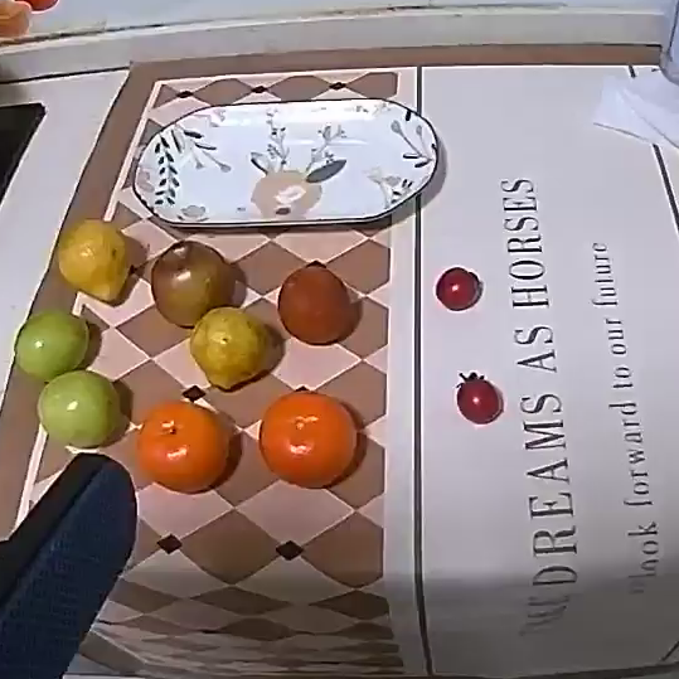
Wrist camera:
The breadth of the orange located at (x=305, y=430) is about 6.6cm.
Of the orange located at (x=305, y=430) and the plate, the one in front from the camera's view is the orange.
